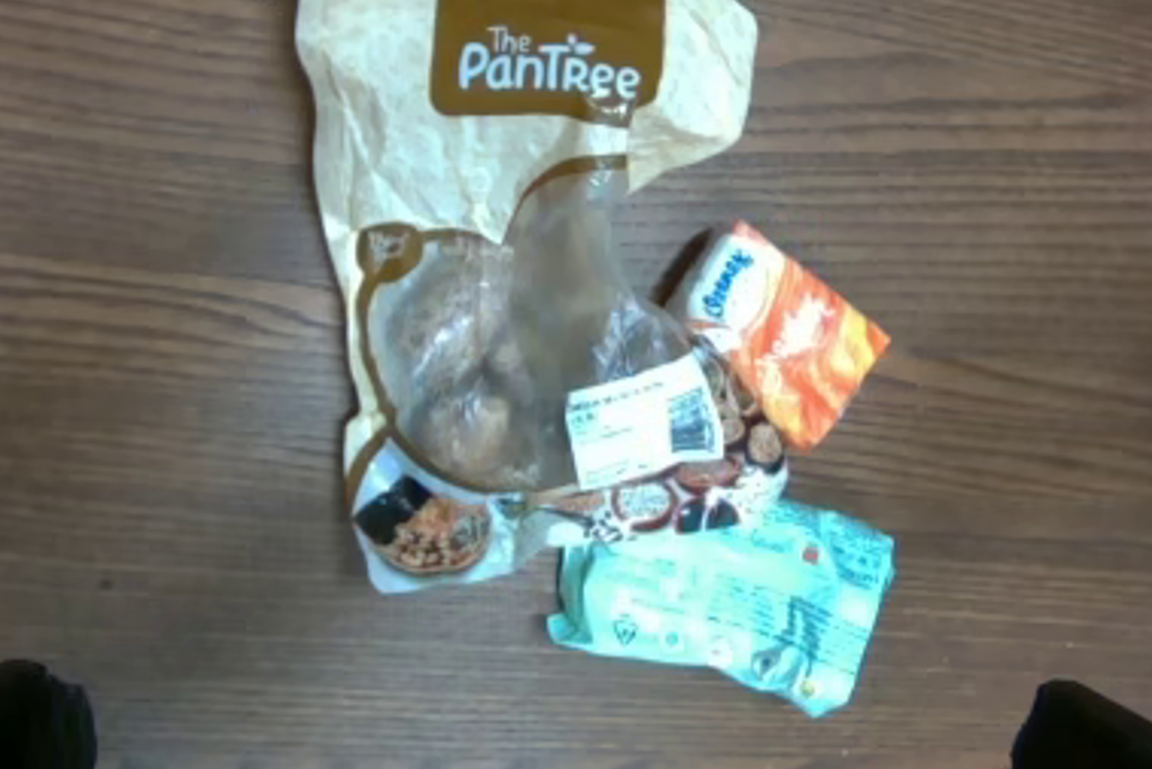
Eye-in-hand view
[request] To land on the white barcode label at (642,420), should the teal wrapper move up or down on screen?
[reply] up
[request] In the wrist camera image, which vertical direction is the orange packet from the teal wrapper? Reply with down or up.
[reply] up
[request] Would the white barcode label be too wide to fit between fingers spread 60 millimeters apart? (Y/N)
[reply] N
